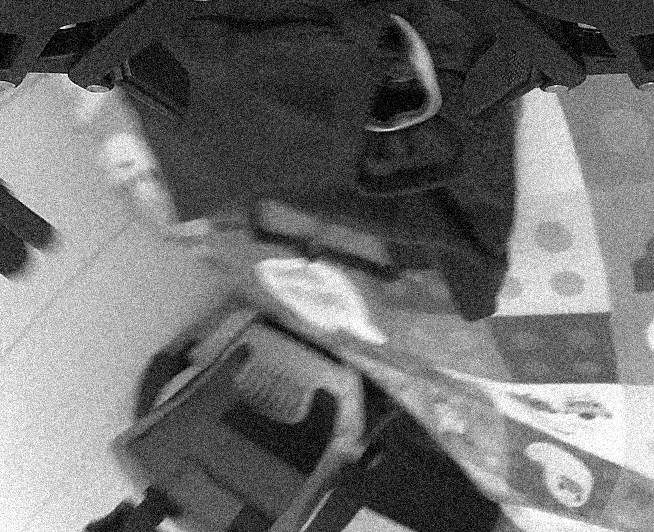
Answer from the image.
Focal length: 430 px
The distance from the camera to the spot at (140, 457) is 82.0 centimetres.
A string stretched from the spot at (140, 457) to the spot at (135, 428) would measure 9.0 centimetres.
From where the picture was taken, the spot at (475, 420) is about 60.1 centimetres away.
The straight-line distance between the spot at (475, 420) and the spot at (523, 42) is 62.8 centimetres.
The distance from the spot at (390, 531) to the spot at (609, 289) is 105.7 centimetres.
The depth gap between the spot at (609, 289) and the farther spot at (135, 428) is 67.5 centimetres.
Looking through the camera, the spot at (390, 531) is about 100.3 centimetres away.
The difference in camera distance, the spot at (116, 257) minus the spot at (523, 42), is 77.0 centimetres.
